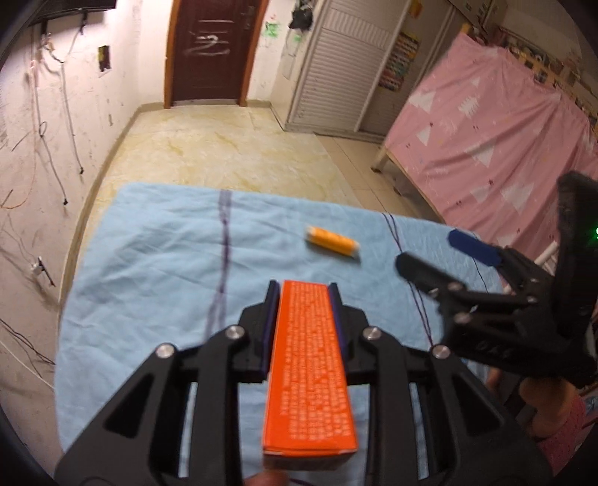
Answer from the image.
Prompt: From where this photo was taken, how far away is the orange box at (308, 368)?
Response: 2.6 inches or so.

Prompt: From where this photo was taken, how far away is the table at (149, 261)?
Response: 6.6 inches or so.

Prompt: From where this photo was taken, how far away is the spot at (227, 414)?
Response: 1.7 inches or so.

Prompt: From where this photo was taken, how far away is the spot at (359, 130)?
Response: 88.2 inches or so.

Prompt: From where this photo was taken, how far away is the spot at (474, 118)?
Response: 41.1 inches or so.

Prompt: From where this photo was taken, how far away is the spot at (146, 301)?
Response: 5.8 inches or so.

